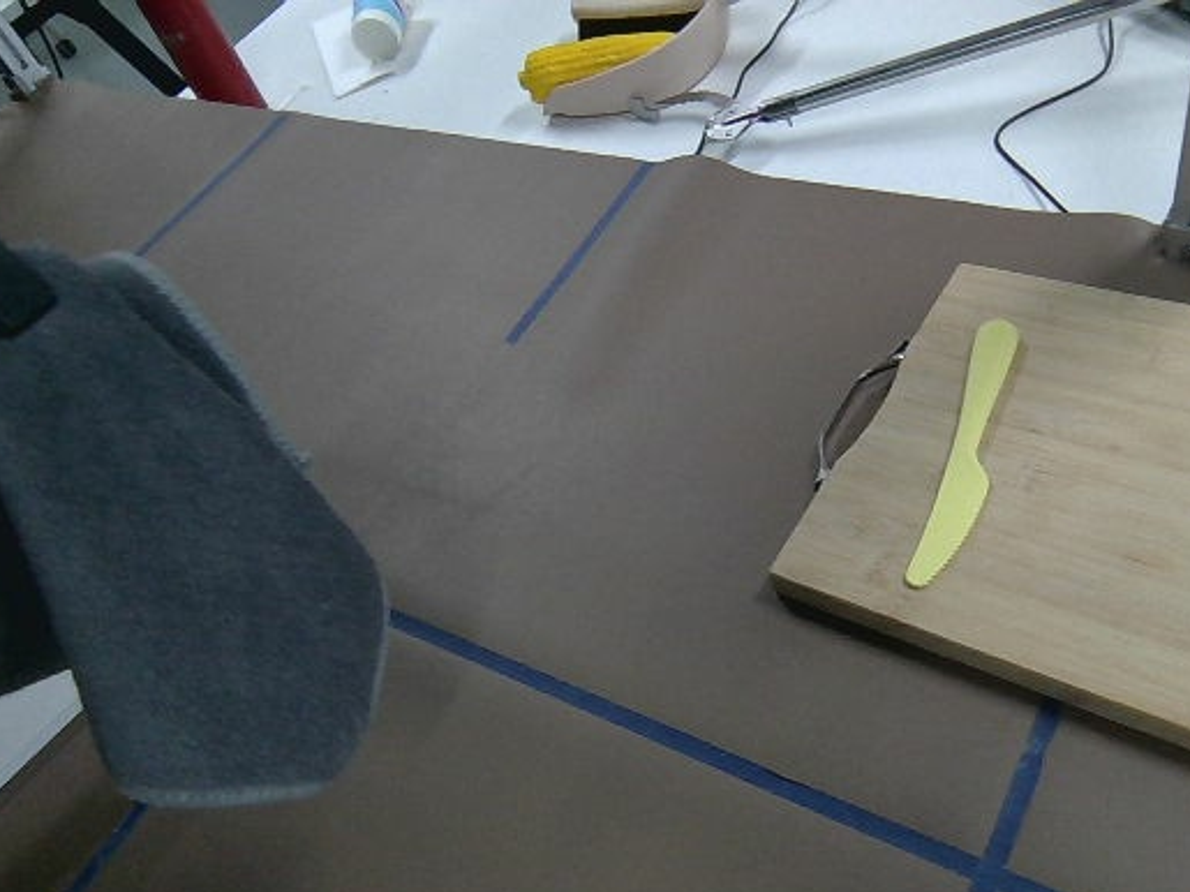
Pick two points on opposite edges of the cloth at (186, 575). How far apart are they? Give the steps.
Physical span ≈ 18.7 cm
Edge pixels: (37, 321), (314, 791)
Apparent span = sqrt((314 - 37)^2 + (791 - 321)^2) = 546 px
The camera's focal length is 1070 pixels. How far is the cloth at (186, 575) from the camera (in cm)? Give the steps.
Depth = focal length * physical span / apparent span = 1070 * 18.7 / 546 = 36.6 cm
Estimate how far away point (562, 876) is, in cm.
48.2
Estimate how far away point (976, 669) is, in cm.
49.1
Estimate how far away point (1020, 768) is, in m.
0.460
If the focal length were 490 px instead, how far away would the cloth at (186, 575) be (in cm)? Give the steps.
Depth = focal length * physical span / apparent span = 490 * 18.7 / 546 = 16.8 cm
